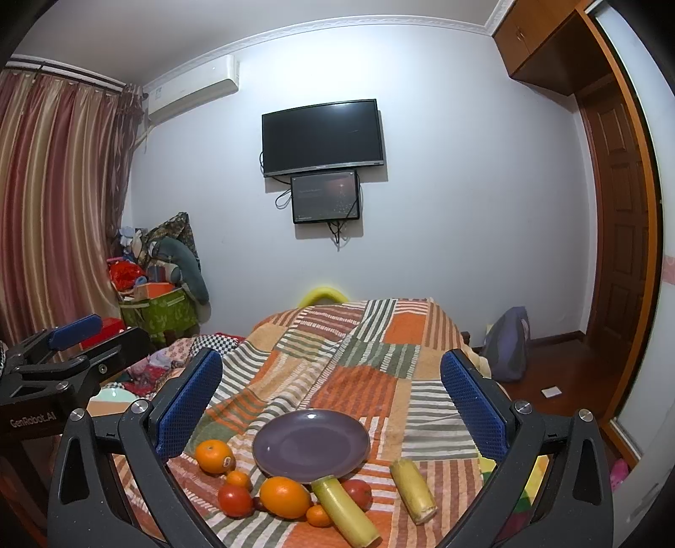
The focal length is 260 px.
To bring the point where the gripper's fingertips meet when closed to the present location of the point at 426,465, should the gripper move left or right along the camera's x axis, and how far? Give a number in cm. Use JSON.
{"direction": "right", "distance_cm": 14.6}

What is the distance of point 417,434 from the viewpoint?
376mm

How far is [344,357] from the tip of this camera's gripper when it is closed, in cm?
57.0

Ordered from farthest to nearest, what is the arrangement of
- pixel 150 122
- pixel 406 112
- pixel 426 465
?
pixel 150 122
pixel 406 112
pixel 426 465

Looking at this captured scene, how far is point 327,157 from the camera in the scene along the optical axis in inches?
55.17

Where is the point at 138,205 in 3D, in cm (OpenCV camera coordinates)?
(-166.0, -64.3, 173.8)

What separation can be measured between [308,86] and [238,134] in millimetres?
574

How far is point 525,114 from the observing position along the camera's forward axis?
1.168 m

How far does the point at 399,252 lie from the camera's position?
1531 millimetres

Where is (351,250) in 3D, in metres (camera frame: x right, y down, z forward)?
(0.129, -0.179, 1.573)

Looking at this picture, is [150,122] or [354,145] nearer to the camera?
[354,145]

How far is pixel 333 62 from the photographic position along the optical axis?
4.289 ft

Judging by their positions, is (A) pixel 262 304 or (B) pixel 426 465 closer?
(B) pixel 426 465

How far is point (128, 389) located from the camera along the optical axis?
28.96 inches

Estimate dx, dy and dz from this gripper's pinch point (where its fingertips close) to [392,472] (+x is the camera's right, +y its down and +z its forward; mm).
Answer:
(90, 243, 165)

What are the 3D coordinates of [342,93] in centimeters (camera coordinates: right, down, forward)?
(7.7, -119.1, 136.1)

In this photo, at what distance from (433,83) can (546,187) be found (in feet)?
3.442

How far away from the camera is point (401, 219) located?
4.882 ft

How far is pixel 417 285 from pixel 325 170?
34.97 inches

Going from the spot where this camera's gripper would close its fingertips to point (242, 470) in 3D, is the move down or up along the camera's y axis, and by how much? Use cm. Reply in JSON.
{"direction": "down", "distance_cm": 26.5}

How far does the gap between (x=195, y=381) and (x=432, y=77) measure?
1.935 meters

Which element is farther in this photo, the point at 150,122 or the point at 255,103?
the point at 150,122

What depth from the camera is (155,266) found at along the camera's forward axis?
1491mm

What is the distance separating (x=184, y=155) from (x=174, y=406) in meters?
2.104

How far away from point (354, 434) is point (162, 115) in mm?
2455

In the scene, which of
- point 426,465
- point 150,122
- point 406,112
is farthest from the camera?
point 150,122

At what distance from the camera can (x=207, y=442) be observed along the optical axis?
1.074 feet
